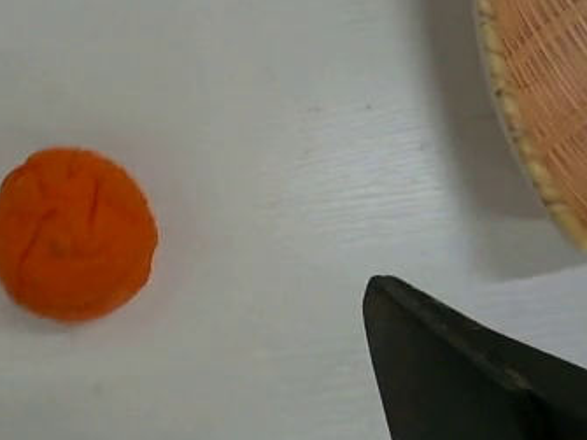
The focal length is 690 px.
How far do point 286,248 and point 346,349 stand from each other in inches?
1.97

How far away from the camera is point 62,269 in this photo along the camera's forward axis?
0.757 feet

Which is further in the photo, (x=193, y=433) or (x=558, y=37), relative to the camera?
(x=558, y=37)

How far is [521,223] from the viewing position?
1.041 feet

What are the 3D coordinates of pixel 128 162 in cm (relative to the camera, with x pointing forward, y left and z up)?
(29.3, 7.2, 2.5)

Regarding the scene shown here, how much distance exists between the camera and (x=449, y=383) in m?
0.108

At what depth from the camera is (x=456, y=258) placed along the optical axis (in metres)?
0.311

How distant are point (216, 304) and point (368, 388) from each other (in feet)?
0.242

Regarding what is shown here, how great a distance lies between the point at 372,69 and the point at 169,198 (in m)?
0.108

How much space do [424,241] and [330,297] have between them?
0.159 feet

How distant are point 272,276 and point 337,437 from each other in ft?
0.240

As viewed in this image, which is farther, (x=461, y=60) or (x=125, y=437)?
(x=461, y=60)

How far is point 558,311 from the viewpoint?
12.45 inches

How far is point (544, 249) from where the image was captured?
12.51 inches

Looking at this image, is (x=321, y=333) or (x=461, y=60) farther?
(x=461, y=60)

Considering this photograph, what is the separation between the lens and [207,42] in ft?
0.995

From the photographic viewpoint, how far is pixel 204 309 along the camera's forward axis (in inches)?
11.48

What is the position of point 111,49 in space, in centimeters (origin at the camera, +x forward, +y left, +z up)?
(29.6, 8.1, 7.6)

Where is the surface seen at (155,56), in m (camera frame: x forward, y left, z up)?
(0.299, 0.062, 0.073)

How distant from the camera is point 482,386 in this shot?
0.097 meters

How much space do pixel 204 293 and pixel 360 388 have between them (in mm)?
77
